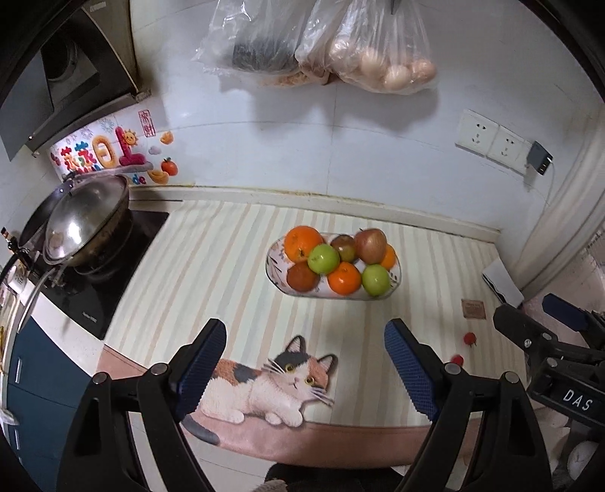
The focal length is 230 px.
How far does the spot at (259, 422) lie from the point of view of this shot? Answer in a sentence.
The distance between the lens and the spot at (259, 422) is 29.9 centimetres.
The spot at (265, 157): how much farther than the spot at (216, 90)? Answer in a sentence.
Taking the spot at (216, 90) as the reference, the spot at (265, 157) is farther away by 13.2 centimetres.
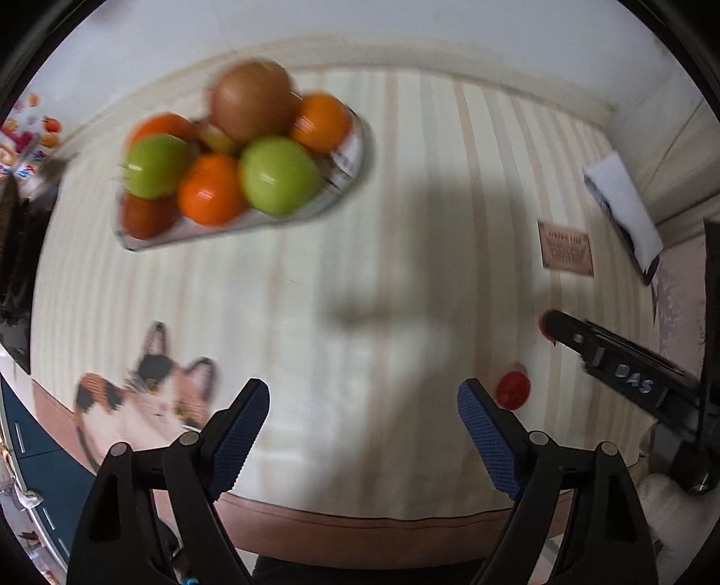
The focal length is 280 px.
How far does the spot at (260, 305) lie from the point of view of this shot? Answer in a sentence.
The distance between the lens and the spot at (260, 305) is 20.9 centimetres.
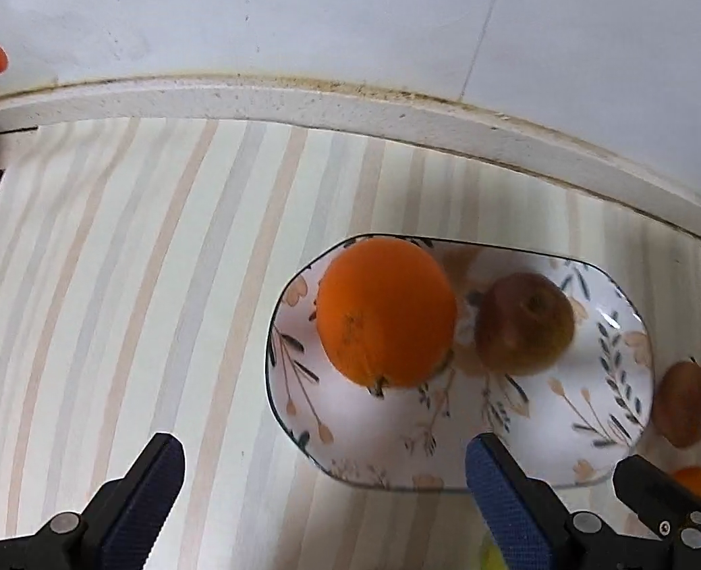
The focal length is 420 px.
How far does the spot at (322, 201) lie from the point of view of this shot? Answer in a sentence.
The distance between the lens and the spot at (322, 201) is 30.6 centimetres.
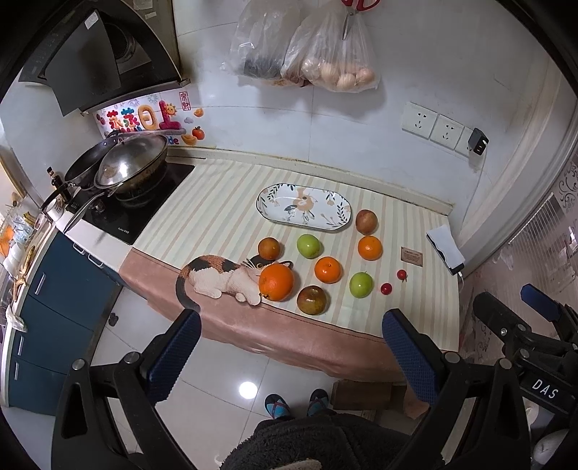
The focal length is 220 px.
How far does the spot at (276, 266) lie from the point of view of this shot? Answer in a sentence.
The distance between the lens and the spot at (276, 266) is 47.6 centimetres.
